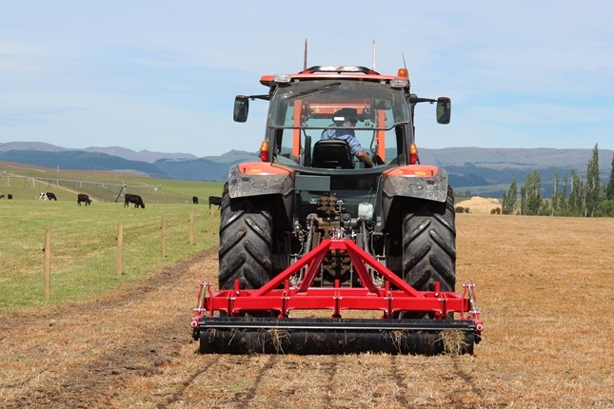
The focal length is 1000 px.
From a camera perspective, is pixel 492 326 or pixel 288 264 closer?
pixel 288 264

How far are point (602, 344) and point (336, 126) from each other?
12.9 ft

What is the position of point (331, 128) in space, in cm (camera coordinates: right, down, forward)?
(27, -83, 1100)

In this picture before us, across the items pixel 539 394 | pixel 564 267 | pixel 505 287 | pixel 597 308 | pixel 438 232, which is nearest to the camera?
pixel 539 394

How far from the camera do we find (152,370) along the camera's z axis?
8.86 metres

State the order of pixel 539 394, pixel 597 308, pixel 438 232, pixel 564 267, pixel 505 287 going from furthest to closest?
pixel 564 267, pixel 505 287, pixel 597 308, pixel 438 232, pixel 539 394

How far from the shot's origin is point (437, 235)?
983 centimetres

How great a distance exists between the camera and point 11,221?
164 feet

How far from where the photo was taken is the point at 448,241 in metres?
9.85

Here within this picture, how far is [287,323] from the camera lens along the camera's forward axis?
902cm

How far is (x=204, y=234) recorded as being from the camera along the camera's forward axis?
40198 mm

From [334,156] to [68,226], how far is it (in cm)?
3703

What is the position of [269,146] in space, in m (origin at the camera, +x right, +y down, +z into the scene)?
(-0.42, -0.65, 11.28)

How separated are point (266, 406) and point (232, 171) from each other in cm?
343

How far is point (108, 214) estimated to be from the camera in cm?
6009

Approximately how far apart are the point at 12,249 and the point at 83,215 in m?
26.1

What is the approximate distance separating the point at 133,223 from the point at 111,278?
29.1 meters

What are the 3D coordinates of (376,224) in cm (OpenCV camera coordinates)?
(74, 22, 1063)

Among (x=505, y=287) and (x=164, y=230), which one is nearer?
(x=505, y=287)

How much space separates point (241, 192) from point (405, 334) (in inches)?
84.6

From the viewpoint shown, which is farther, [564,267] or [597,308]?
[564,267]

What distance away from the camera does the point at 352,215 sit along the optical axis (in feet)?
35.6

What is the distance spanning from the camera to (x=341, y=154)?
10959mm
